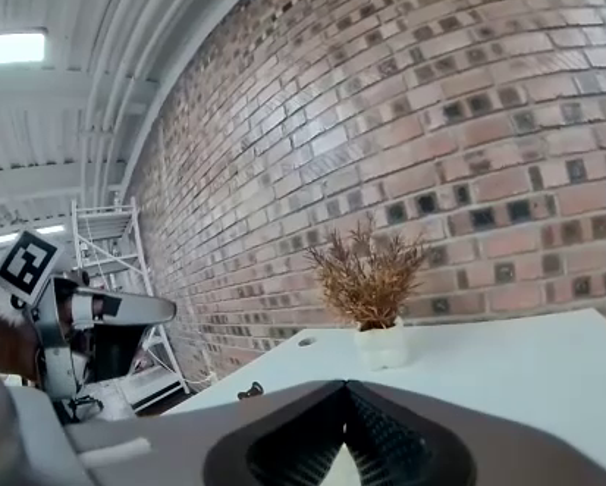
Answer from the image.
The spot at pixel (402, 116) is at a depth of 18 inches.
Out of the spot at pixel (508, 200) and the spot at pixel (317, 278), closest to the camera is the spot at pixel (508, 200).
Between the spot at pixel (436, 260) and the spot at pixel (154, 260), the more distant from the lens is the spot at pixel (154, 260).
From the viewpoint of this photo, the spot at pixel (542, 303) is 11 inches away.
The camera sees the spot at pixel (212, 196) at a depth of 40 inches.
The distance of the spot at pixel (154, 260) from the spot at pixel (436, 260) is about 83 inches.
